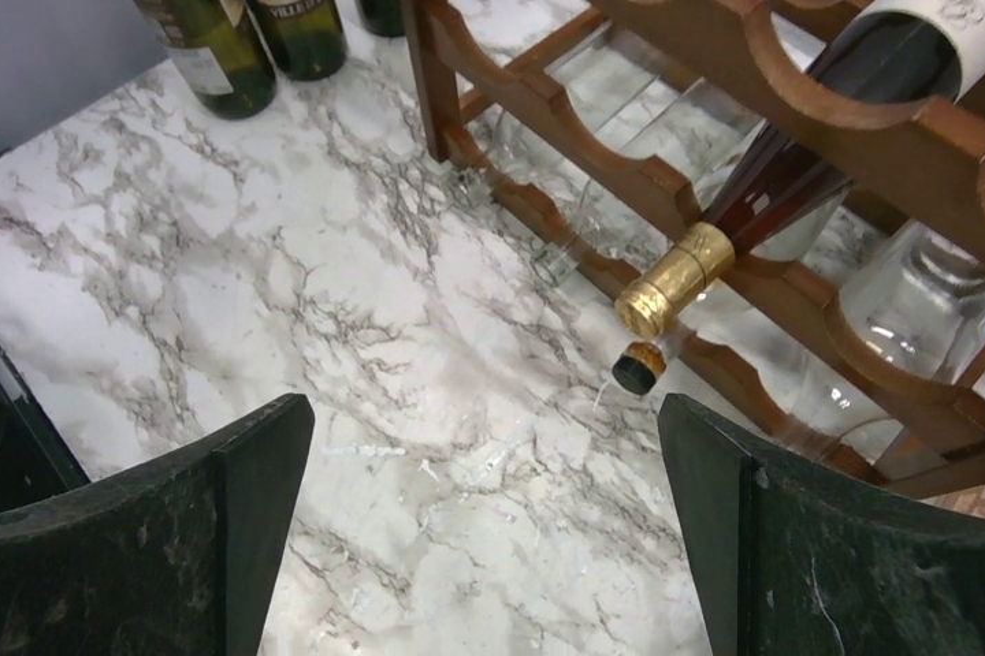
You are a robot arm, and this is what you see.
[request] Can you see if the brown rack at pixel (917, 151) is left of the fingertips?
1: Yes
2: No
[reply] 2
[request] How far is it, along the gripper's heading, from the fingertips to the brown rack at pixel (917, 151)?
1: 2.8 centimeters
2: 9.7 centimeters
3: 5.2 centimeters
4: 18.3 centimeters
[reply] 2
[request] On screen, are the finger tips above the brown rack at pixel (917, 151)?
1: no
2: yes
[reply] 1
